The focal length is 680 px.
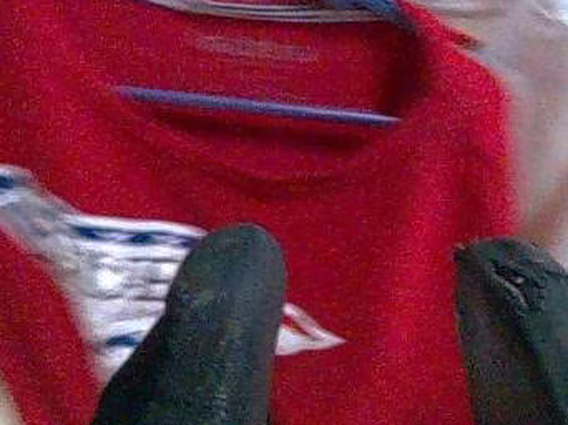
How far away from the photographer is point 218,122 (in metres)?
0.315

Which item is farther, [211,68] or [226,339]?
[211,68]

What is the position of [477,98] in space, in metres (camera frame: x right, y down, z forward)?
(0.082, -0.048, 0.285)

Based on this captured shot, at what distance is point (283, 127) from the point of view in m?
0.307

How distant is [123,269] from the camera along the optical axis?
0.352 metres

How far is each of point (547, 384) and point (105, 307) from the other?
32.6 cm

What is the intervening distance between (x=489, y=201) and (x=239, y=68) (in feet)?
0.417

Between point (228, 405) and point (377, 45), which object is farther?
point (377, 45)

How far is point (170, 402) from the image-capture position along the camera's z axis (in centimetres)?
6.5

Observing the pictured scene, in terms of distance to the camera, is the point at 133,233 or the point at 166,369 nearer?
the point at 166,369

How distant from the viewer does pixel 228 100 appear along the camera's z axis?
12.09 inches

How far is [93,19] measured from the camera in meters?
0.310

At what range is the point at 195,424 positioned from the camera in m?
0.063

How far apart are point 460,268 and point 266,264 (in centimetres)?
2.8

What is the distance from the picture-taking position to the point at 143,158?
32.5cm

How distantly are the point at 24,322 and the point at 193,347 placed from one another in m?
0.383

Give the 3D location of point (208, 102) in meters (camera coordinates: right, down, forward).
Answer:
(-0.034, -0.050, 0.311)

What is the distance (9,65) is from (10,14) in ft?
0.080

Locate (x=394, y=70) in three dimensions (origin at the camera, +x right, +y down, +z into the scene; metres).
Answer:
(0.047, -0.061, 0.288)

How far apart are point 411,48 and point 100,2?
0.140 m

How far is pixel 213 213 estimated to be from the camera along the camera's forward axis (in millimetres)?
328
